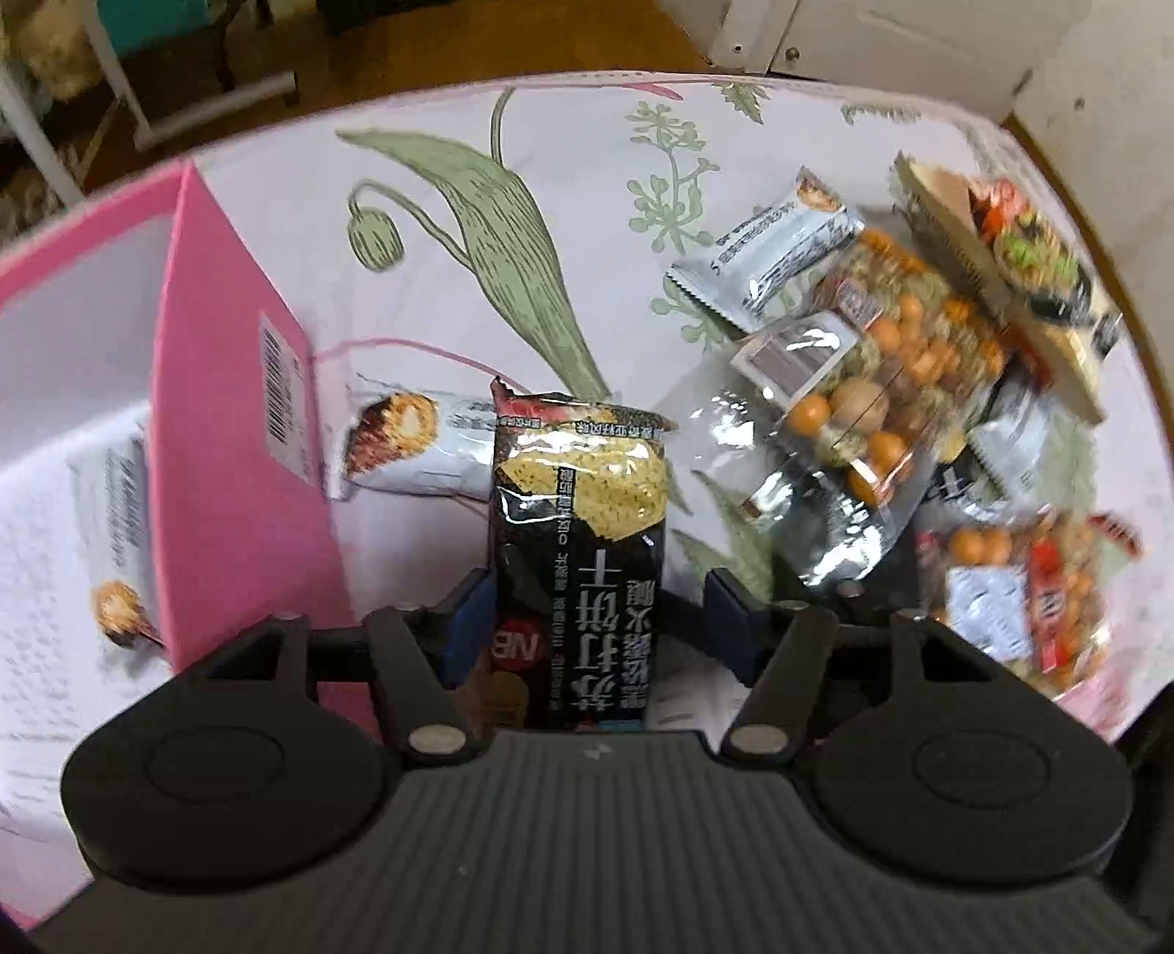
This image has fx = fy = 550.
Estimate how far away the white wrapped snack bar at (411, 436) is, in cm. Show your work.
Physical span ≈ 3.5 cm
Edge pixels: (411, 493), (412, 390)
Span in pixels = √((412 − 411)² + (493 − 390)²) = 103 px
Distance = focal length × physical span / span in pixels = 550 × 3.5 / 103 = 18.7 cm
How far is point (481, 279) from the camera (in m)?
0.22
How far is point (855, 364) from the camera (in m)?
0.18
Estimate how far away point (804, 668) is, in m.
0.08
